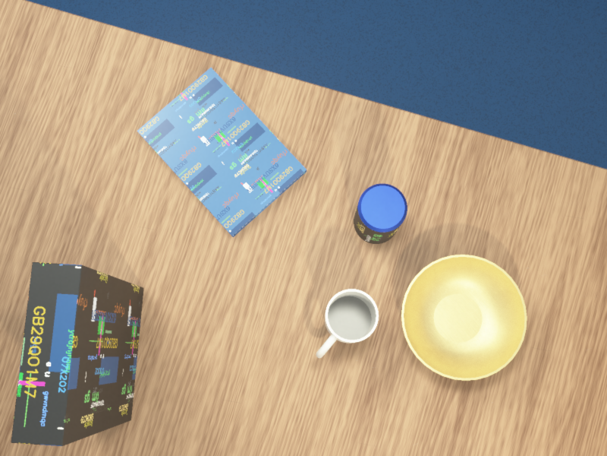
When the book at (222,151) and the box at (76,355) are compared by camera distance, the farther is the book.
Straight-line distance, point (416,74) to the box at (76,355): 151.6 cm.
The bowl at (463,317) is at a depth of 110.6 cm.
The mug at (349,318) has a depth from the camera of 110.8 cm.
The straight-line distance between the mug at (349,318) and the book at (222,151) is 31.0 cm.
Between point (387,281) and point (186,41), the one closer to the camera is point (387,281).
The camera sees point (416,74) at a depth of 211.7 cm.
